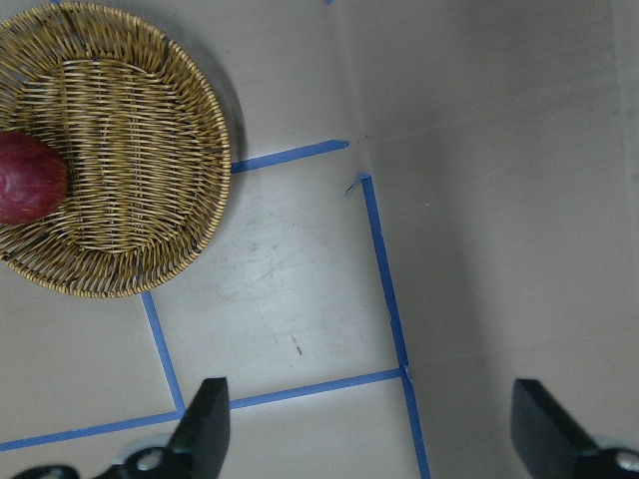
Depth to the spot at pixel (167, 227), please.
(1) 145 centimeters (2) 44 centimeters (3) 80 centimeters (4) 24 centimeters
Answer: 2
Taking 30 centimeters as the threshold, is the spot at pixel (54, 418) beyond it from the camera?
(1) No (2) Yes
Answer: 2
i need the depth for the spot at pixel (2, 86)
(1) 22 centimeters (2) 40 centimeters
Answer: 2
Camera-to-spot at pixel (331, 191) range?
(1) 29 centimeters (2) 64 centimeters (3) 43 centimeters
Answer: 3
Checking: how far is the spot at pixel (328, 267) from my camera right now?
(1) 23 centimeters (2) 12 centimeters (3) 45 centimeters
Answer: 3
